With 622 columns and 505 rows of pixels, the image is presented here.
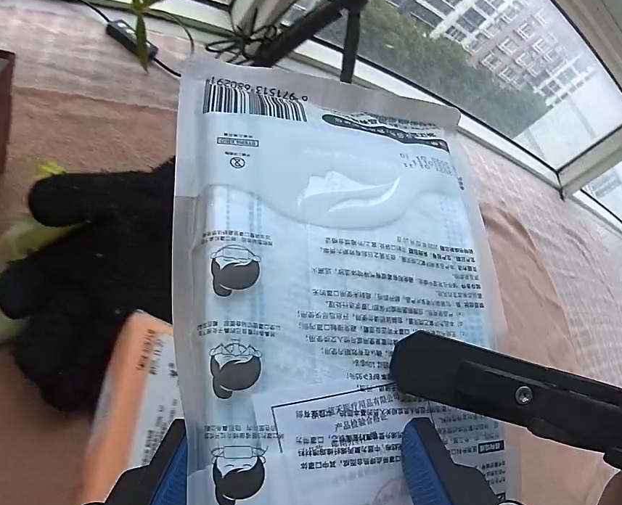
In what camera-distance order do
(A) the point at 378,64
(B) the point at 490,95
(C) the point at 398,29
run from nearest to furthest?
(C) the point at 398,29, (A) the point at 378,64, (B) the point at 490,95

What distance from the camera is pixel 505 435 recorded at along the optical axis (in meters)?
0.13

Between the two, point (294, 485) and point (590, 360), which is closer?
point (294, 485)

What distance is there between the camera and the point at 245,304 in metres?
0.12

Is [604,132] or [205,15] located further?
[604,132]

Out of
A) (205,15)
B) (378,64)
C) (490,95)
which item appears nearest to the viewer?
(205,15)

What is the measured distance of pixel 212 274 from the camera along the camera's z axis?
12.2 cm

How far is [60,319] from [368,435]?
0.611 ft

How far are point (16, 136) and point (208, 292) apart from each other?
0.28 meters

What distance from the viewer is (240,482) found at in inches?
4.03

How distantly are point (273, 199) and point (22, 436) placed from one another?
197 mm

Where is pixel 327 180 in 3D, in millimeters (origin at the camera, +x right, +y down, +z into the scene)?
(6, -24, 150)

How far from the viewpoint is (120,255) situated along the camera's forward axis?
0.836ft

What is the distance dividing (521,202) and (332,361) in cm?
80.1

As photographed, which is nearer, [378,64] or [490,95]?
[378,64]

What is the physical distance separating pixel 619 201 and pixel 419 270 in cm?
153.6

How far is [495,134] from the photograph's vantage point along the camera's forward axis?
855mm

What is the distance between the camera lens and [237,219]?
0.13m

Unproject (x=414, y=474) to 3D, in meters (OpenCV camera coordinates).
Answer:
(0.027, 0.055, 0.100)

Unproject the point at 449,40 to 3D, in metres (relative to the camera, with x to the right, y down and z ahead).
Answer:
(0.220, -0.347, 0.639)

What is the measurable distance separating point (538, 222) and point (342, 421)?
2.719 feet

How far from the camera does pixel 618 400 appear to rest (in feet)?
0.28

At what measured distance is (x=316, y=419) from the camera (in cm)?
11.5
